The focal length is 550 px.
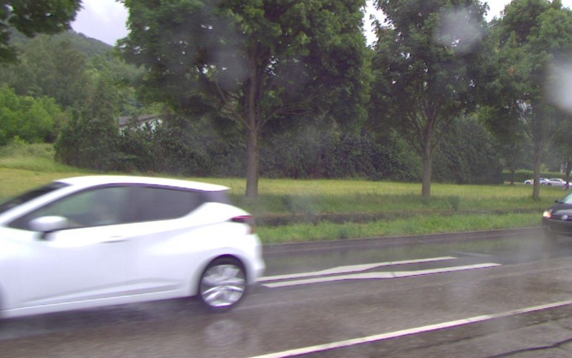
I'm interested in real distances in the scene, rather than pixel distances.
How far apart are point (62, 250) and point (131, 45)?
1531 centimetres

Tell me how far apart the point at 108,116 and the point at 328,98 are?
97.6 ft

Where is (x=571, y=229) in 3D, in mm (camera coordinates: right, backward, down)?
(8011, -15249, 1358)

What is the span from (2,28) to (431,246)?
13194 millimetres

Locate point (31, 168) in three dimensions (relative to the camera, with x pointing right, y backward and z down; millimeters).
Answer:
(-16672, -37094, -694)

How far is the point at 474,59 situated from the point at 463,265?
45.7ft

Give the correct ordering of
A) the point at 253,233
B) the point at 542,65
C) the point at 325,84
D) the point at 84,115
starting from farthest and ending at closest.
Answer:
the point at 84,115 > the point at 542,65 > the point at 325,84 > the point at 253,233

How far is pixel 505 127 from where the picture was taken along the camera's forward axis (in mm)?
32083

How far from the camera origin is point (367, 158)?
218 ft

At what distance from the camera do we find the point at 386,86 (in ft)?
73.5

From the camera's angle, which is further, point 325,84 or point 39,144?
point 39,144

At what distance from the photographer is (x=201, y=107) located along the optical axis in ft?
71.3

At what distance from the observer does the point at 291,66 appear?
68.1 ft

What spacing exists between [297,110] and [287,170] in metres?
34.8

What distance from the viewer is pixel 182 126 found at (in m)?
50.0

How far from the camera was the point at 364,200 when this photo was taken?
23.1 metres

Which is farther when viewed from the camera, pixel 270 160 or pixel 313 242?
pixel 270 160

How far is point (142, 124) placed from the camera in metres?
49.7

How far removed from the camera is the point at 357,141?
64.7m

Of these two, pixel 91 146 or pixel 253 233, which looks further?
pixel 91 146

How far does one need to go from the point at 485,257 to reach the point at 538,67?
21007 millimetres

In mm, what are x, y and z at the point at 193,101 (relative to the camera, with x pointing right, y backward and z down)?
(-3546, -21486, -2877)

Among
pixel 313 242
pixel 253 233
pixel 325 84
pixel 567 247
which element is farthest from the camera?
pixel 325 84
